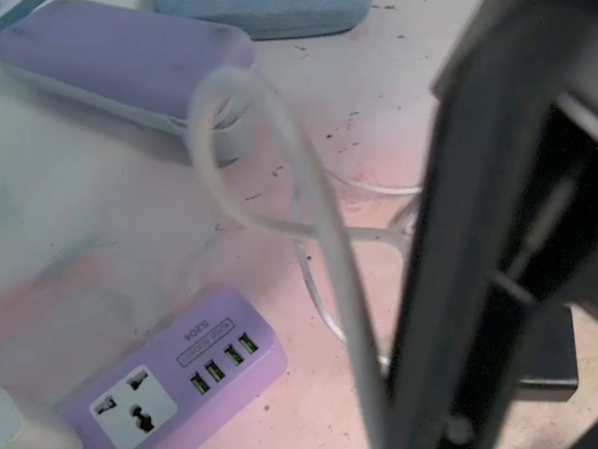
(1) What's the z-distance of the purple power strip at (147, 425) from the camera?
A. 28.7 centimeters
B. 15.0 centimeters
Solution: A. 28.7 centimeters
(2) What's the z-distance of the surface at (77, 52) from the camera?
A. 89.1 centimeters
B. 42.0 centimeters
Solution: B. 42.0 centimeters
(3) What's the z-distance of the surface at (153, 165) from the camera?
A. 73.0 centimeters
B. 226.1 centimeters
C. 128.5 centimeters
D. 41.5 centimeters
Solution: D. 41.5 centimeters
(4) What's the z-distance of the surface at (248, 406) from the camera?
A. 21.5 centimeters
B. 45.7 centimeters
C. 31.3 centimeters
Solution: C. 31.3 centimeters
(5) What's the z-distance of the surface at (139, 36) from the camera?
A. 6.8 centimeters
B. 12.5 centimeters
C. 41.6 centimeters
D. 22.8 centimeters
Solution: C. 41.6 centimeters
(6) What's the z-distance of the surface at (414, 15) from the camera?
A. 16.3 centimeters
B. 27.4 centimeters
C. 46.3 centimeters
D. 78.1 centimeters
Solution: C. 46.3 centimeters
